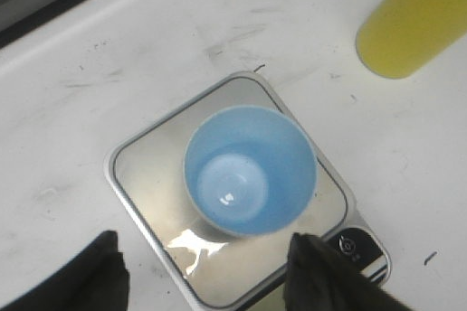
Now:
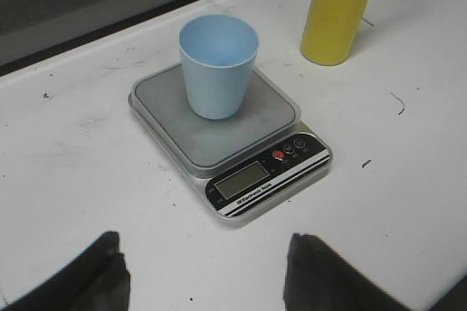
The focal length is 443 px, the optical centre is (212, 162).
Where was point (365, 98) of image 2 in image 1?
[439, 140]
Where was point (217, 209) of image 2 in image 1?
out of view
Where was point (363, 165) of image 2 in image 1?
[425, 262]
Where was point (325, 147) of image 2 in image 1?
[382, 252]
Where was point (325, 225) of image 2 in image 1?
out of view
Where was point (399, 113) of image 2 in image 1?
out of view
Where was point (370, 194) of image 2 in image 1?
out of view
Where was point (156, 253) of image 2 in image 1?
out of view
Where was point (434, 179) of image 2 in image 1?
out of view
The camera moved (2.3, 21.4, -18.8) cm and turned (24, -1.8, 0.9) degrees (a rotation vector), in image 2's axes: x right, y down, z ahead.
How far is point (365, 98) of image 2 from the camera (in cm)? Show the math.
Same point in image 1: (439, 140)
Lens distortion: small
Corrected for the turn = (439, 140) rotated by (-24, 1.8, -0.9) degrees = (475, 331)
Shift in y = 331 − 98 = 233 px
Pixels from centre = 331 − 162 = 169 px
Depth = (focal length × move down − pixels from centre × move ahead) ÷ shift = (443 × 21.4 − 169 × (-18.8)) ÷ 233 = (9480.2 − (-3177.2)) ÷ 233 = 12657.4 ÷ 233 = 54.3 cm
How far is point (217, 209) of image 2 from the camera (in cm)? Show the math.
Same point in image 1: out of view, so can't triangulate
Depth ≈ 41.7 cm
